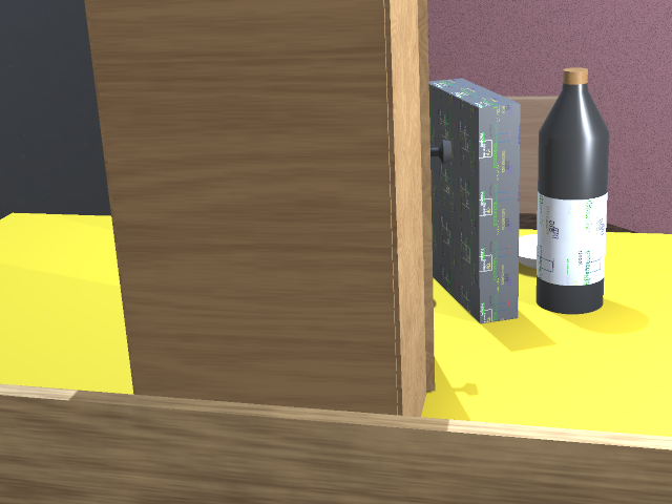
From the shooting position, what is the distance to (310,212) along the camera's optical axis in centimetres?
92.6

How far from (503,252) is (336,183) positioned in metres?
0.47

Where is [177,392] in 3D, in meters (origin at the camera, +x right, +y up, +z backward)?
(-0.153, -0.136, -1.014)

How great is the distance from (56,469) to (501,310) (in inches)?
24.78

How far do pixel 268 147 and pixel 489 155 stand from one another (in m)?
0.44

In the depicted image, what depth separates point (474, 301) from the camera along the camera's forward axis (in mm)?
1360

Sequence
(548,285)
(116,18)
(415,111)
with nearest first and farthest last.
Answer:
(116,18) < (415,111) < (548,285)

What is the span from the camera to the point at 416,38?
1.03 meters

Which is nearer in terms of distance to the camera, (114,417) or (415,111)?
(114,417)

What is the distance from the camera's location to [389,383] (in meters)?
0.97

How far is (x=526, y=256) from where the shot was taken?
1.57 meters

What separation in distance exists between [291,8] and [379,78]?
9.3cm

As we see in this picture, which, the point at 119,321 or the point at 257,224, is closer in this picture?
the point at 257,224

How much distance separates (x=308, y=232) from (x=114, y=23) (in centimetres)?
24.6

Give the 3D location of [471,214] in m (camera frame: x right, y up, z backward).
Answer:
(0.172, 0.047, -1.326)

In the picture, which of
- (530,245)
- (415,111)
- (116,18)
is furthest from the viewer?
(530,245)

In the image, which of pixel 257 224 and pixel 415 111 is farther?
pixel 415 111

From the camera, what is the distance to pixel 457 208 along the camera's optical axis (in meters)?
1.38

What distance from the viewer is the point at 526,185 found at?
9.174ft

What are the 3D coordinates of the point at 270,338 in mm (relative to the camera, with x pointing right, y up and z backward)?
(-61, -81, -975)

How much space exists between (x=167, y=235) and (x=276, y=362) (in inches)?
6.14

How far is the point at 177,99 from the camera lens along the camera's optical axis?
914 mm

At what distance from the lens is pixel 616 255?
156.6 centimetres
